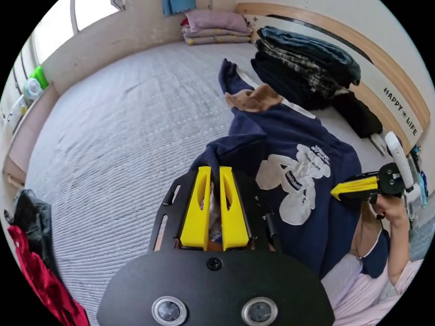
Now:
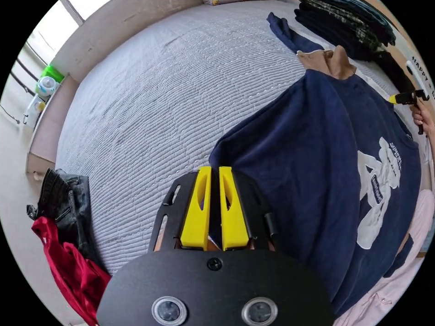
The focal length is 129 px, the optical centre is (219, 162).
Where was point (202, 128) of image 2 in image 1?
[122, 196]
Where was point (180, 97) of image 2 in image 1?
[115, 161]
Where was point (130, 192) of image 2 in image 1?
[77, 232]
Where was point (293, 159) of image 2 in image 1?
hidden
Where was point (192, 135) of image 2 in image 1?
[116, 200]
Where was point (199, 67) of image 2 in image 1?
[137, 130]
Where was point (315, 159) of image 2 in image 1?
hidden
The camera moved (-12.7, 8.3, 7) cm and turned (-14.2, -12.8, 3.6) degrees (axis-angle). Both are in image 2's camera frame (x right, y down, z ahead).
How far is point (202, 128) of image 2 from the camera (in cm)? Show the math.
In image 1: (122, 196)
Lens distortion: too large to triangulate
Depth by eye ≈ 22.6 cm
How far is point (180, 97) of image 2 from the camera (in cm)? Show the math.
In image 1: (115, 161)
Lens distortion: too large to triangulate
Depth by eye ≈ 26.3 cm
